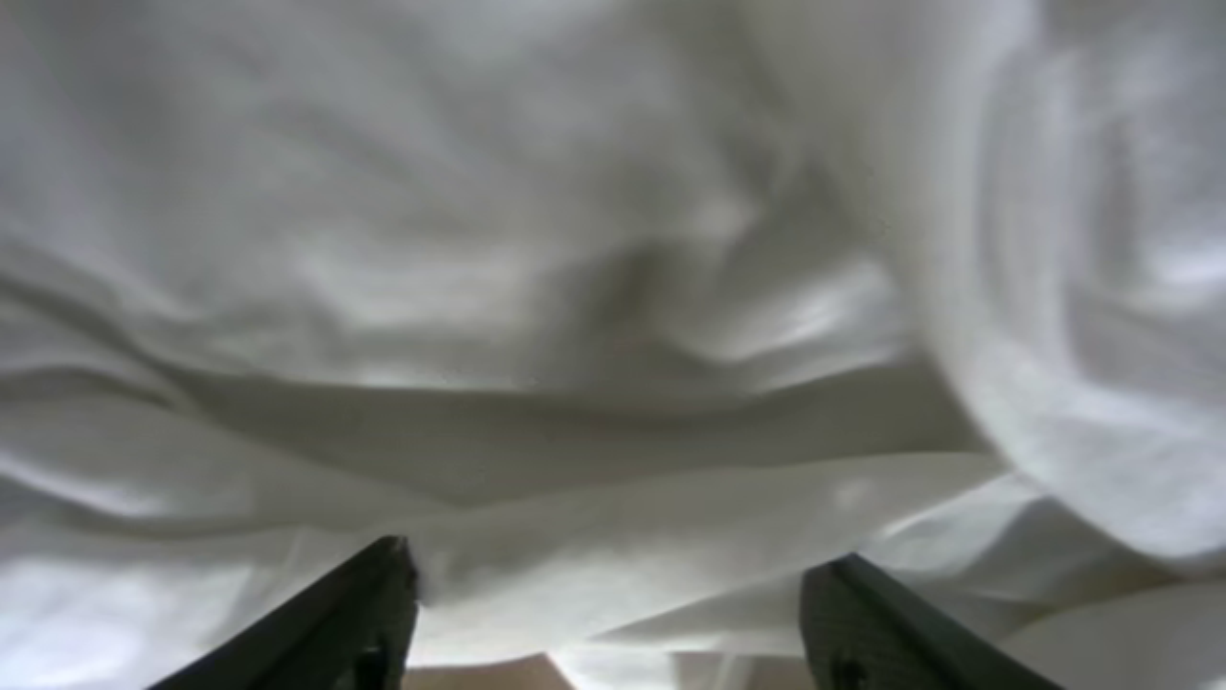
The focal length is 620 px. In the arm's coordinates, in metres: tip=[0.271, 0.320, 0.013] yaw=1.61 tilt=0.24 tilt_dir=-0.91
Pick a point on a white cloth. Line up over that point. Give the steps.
White cloth: at (525, 280)
Going straight down, the gripper lands at: (606, 571)
Offset right in the image: about -0.017 m
Offset up in the image: about 0.038 m
Image right, in the arm's axes = (cos(yaw), sin(yaw)) = (cos(1.61), sin(1.61)) = (-0.039, 0.999)
Image up, in the arm's axes = (-sin(yaw), cos(yaw)) = (-0.999, -0.039)
Move = offset right * image right + offset up * image up = -0.017 * (-0.039, 0.999) + 0.038 * (-0.999, -0.039) = (-0.037, -0.018) m
Goal = tip + move = (0.271, 0.320) + (-0.037, -0.018) = (0.234, 0.302) m
Distance to move = sqrt((-0.037)^2 + (-0.018)^2) = 0.041 m
Lined up already (within 0.02 m)? 0.041 >= 0.02, so no
